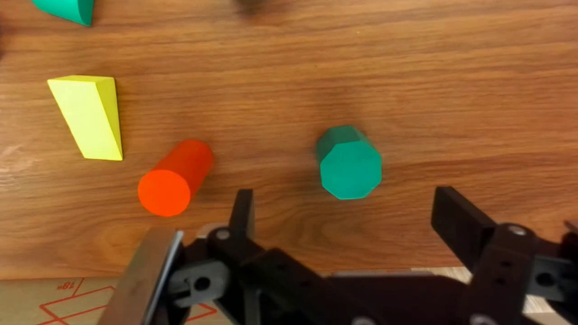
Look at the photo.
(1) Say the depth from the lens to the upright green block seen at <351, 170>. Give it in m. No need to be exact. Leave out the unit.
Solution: 0.21
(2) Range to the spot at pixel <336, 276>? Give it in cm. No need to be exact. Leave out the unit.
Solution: 9
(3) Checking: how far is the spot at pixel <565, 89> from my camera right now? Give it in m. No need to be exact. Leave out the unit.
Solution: 0.23
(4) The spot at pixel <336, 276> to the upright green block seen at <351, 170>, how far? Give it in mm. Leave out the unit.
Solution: 123
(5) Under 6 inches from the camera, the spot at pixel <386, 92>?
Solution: no
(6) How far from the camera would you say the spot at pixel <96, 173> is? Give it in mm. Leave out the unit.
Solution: 268
